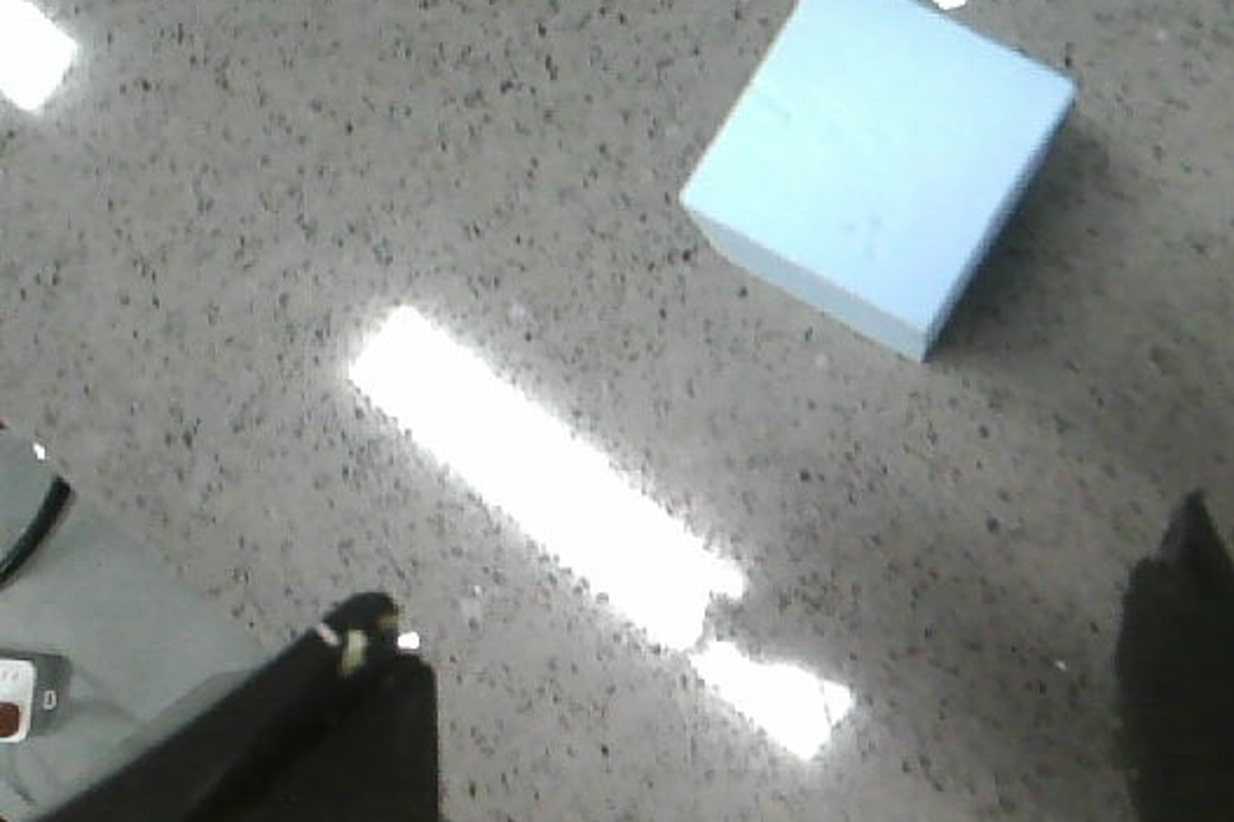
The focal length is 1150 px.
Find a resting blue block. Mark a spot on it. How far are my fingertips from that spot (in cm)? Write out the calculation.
Where the fingertips would meet: pixel (771, 668), depth: about 11.7 cm
Resting blue block: pixel (860, 179), depth: about 23.2 cm
Forward = object depth - fingertip depth = 23.2 - 11.7 = 11.5 cm
Right of the fingertips: about 2.1 cm
Down from the fingertips: about -6.7 cm
Straight-line distance = sqrt(forward^2 + right^2 + down^2) = sqrt(11.5^2 + 2.1^2 + (-6.7)^2) = 13.5 cm
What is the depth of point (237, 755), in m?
0.083
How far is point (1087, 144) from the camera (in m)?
0.288
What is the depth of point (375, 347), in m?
0.305
